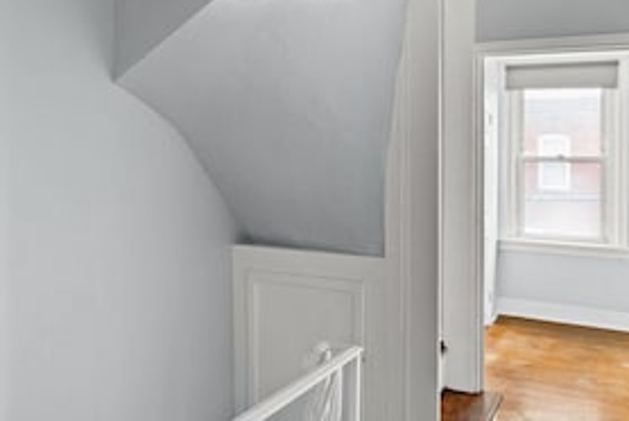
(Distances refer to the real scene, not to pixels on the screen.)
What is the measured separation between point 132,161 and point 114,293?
1.51 feet

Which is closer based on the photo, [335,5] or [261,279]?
[335,5]

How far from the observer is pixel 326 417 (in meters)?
1.95

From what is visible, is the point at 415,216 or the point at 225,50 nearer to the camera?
the point at 225,50

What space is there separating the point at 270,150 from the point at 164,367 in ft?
3.09

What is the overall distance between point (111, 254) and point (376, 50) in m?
1.22

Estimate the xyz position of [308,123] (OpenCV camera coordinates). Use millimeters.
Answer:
(-32, -337, 2678)

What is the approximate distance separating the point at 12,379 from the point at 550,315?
15.7ft

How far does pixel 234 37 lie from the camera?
2.28 meters

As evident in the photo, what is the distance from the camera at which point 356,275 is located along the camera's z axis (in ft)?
9.60

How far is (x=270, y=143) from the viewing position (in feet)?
8.92

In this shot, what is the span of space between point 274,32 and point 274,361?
57.9 inches

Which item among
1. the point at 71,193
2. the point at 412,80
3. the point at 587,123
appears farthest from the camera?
the point at 587,123

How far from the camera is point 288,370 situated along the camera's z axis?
307cm

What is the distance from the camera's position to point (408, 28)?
2718 mm

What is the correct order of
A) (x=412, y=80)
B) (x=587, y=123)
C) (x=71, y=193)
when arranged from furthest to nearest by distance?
1. (x=587, y=123)
2. (x=412, y=80)
3. (x=71, y=193)

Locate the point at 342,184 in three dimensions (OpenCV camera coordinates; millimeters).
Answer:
(102, -107, 2839)

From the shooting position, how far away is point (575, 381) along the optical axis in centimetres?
443

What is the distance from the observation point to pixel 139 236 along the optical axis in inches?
94.8

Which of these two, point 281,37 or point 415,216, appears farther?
point 415,216

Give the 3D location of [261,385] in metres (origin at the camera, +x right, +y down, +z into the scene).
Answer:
(-0.25, 0.79, 3.11)

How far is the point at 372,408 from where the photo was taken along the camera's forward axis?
293 centimetres

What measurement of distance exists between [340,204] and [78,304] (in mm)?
1196
